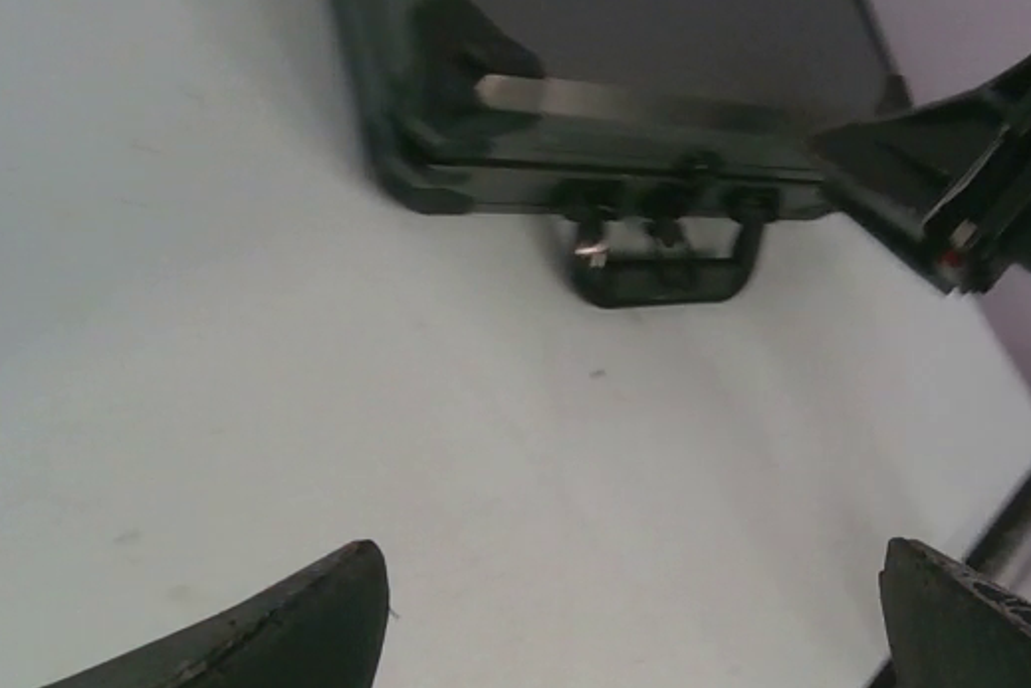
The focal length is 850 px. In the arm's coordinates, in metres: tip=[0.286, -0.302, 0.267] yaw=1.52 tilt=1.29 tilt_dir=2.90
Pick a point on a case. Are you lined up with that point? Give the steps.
Case: at (591, 102)
Where the gripper would land if lowered vertically: (295, 678)
Offset right in the picture ≈ 0.076 m
Offset up in the picture ≈ 0.258 m
Picture right, in the arm's axes = (cos(yaw), sin(yaw)) = (cos(1.52), sin(1.52)) = (0.051, 0.999)
Picture up, in the arm's axes = (-sin(yaw), cos(yaw)) = (-0.999, 0.051)
Move = offset right × picture right + offset up × picture up = 0.076 × (0.051, 0.999) + 0.258 × (-0.999, 0.051) = (-0.254, 0.089) m
Goal = tip + move = (0.286, -0.302) + (-0.254, 0.089) = (0.032, -0.213) m
Length of the move = √((-0.254)² + 0.089²) = 0.269 m
Lined up (within 0.02 m)? 0.269 ≥ 0.02, so no
